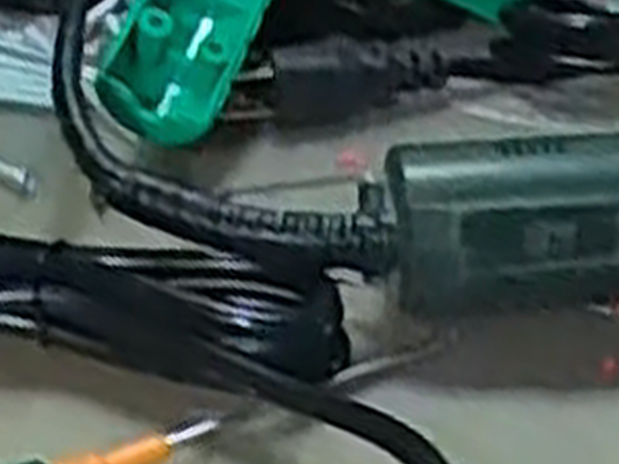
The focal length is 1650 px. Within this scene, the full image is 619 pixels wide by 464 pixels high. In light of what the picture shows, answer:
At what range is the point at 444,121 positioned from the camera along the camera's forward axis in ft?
1.603

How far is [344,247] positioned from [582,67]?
0.144m

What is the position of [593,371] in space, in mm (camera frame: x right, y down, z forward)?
(66, 33, 385)

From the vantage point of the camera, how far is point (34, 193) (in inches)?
17.80

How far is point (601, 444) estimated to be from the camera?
1.183 ft

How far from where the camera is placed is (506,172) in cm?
38.4

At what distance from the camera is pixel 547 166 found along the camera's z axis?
0.384 m

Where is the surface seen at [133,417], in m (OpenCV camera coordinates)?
(-0.039, 0.041, 0.380)

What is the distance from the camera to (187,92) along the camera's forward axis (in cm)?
46.4

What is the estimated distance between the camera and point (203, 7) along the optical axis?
1.589ft

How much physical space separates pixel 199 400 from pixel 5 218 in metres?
0.099

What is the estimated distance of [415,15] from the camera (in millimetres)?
536

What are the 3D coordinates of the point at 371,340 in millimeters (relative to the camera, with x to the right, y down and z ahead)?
(15, 26, 400)

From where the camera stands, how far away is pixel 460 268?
1.238ft
